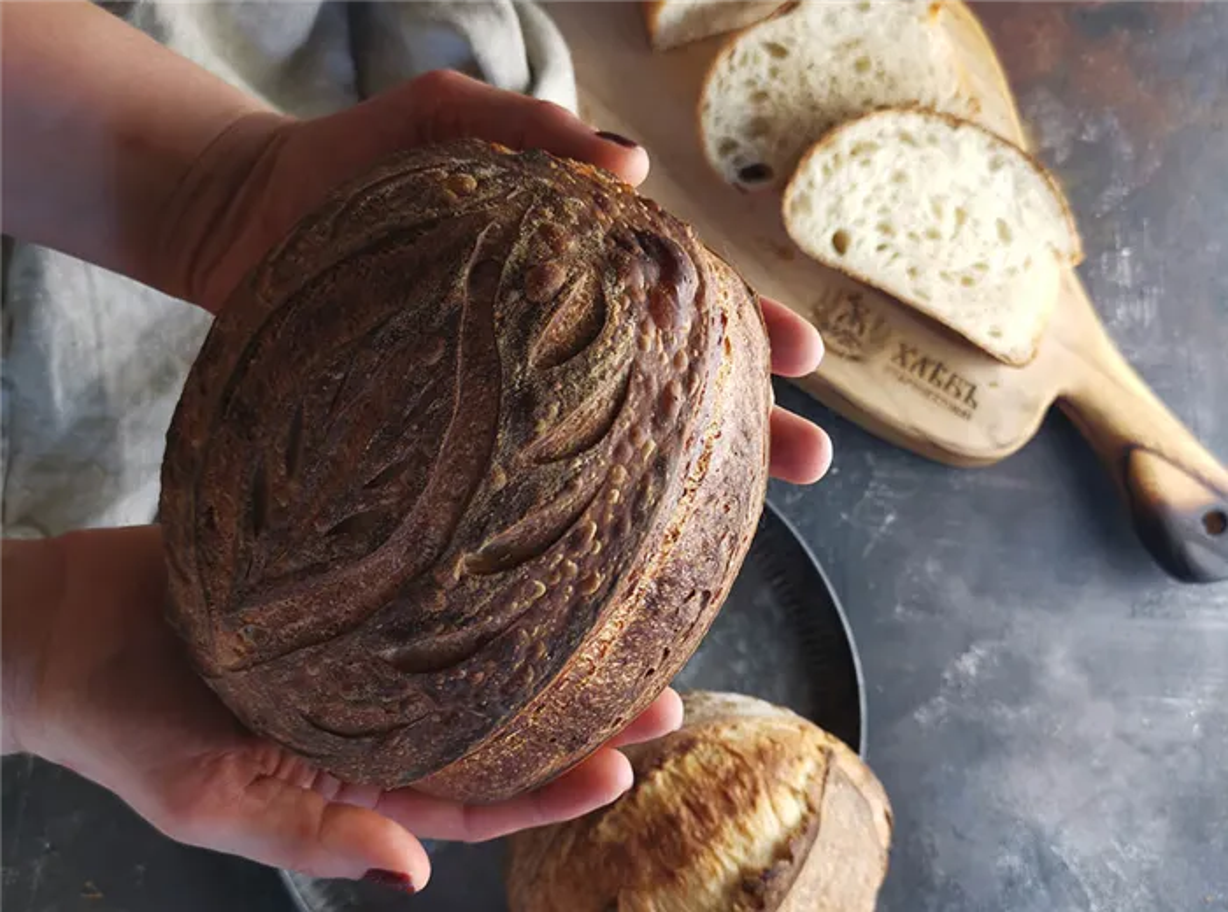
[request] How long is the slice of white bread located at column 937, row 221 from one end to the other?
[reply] around 120 mm
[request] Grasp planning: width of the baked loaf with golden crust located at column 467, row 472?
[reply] around 178 mm
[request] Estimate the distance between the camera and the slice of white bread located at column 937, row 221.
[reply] around 680 mm
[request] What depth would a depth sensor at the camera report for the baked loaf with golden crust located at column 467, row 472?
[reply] around 419 mm
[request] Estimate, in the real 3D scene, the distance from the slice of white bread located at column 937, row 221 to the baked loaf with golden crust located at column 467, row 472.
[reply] around 333 mm
